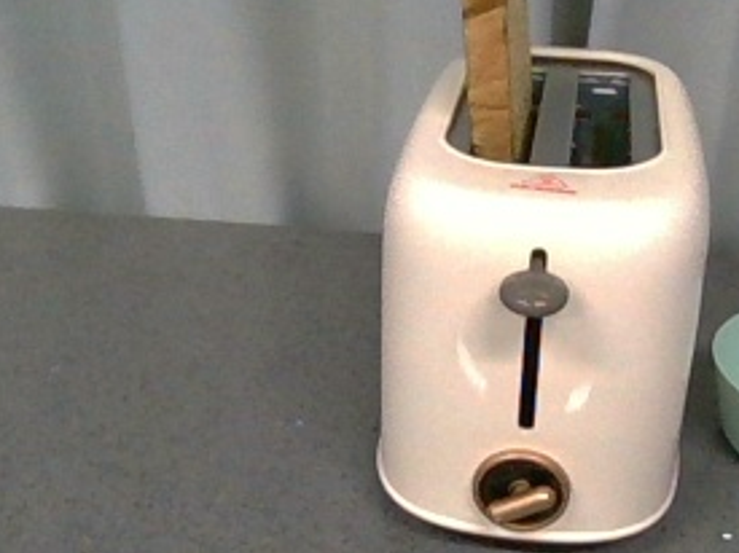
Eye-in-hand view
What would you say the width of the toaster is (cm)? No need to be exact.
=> 12
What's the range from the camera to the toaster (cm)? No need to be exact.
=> 37
